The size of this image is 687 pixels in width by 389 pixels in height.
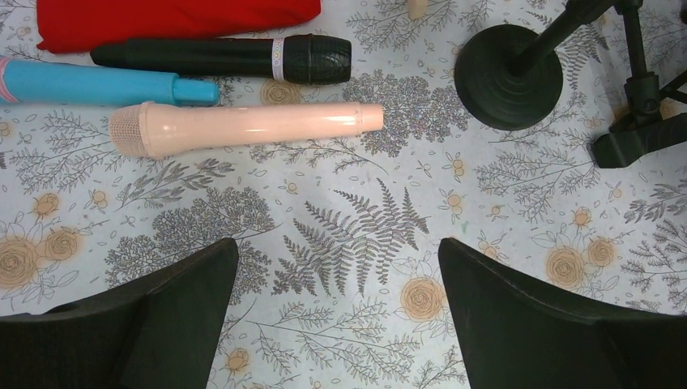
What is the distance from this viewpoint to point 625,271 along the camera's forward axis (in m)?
0.341

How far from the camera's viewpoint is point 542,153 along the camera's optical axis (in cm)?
35.1

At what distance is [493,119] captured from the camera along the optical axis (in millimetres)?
340

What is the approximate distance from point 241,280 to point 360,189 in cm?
13.7

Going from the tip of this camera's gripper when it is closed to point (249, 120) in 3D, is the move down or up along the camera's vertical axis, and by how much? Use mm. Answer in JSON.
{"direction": "up", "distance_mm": 86}

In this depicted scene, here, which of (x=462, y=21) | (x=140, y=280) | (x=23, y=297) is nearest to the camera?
(x=140, y=280)

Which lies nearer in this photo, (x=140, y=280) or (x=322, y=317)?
(x=140, y=280)

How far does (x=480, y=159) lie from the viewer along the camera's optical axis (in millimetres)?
345

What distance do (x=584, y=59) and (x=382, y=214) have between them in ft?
0.911

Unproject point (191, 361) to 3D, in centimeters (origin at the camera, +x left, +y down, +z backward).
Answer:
(4.6, 4.9, -10.3)

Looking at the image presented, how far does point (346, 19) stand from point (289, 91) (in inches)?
3.86

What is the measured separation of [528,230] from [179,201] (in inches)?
13.12

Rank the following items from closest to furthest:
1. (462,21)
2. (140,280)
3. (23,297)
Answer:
(140,280) → (23,297) → (462,21)

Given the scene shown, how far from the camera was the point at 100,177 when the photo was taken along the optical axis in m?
0.315

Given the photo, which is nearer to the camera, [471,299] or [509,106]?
[471,299]

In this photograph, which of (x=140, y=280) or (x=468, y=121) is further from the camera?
(x=468, y=121)

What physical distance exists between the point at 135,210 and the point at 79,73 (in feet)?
0.412

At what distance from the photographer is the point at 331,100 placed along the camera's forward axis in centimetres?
34.1

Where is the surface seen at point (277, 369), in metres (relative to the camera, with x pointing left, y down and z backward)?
(0.060, 0.151, -0.305)

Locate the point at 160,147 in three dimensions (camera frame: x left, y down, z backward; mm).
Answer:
(154, -42, -288)

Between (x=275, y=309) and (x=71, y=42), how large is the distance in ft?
0.994

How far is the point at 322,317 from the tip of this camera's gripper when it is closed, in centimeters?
18.8

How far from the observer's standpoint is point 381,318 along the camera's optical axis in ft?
1.041

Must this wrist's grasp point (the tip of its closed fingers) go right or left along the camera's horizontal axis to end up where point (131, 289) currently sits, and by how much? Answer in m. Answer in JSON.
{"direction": "left", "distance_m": 0.052}

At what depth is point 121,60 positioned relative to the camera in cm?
30.5

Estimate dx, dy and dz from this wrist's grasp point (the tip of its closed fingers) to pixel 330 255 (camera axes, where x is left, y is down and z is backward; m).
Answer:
(0.012, 0.034, -0.172)

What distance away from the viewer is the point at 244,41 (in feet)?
1.015
